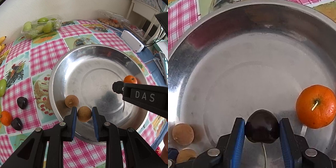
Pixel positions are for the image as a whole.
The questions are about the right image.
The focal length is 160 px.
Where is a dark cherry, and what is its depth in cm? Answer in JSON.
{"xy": [262, 125], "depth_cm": 11.5}
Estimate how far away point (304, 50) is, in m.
0.16
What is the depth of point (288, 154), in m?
0.08
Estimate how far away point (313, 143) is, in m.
0.14
